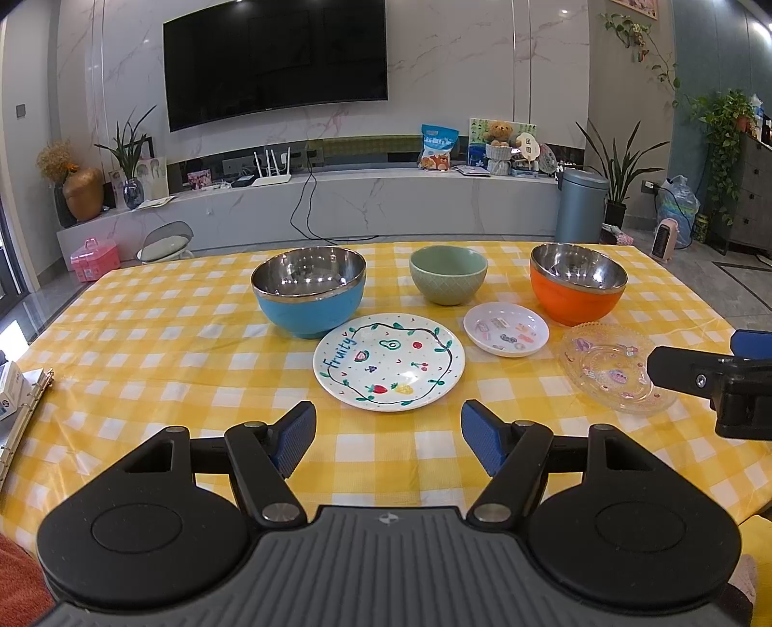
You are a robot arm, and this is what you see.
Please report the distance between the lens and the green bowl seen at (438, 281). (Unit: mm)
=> 417 mm, roughly.
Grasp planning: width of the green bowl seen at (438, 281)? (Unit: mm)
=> It's about 90 mm across.
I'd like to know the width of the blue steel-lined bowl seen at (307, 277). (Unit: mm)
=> Best guess: 114 mm.
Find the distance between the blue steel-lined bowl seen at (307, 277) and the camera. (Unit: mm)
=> It's 428 mm away.
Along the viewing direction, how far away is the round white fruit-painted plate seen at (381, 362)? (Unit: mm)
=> That's 359 mm.
